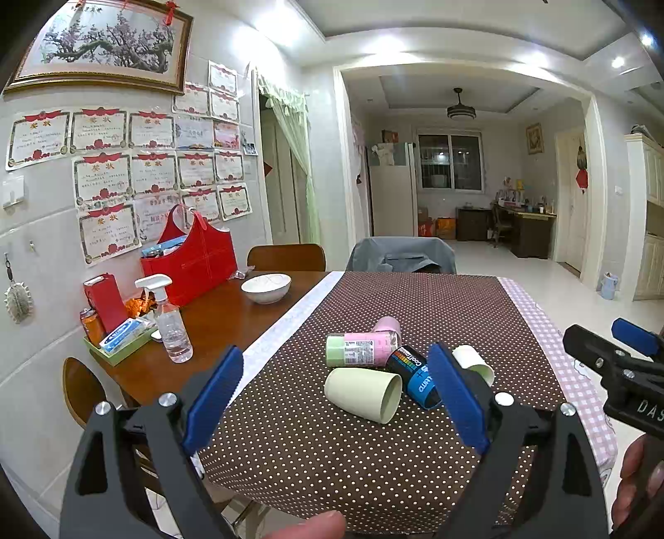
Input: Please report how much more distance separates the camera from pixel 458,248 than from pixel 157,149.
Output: around 3048 millimetres
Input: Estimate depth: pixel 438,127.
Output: around 4056 millimetres
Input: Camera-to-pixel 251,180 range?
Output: around 1515 millimetres
